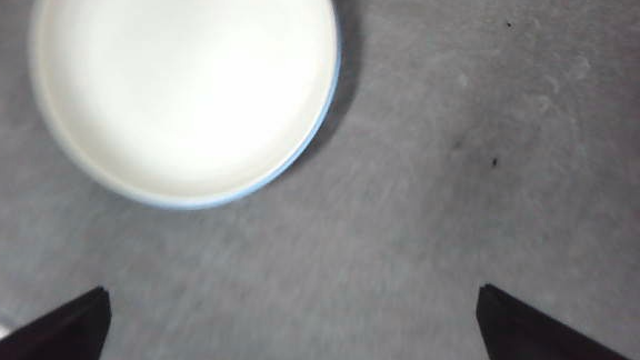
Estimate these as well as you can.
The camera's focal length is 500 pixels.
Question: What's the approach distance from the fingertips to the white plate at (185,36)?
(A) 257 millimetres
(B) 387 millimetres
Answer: A

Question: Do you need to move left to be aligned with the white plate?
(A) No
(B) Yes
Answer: B

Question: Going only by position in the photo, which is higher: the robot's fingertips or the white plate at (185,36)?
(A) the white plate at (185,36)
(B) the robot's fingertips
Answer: A

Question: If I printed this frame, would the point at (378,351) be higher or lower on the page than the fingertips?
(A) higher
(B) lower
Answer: B

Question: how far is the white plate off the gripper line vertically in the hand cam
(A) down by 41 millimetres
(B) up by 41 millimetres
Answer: B

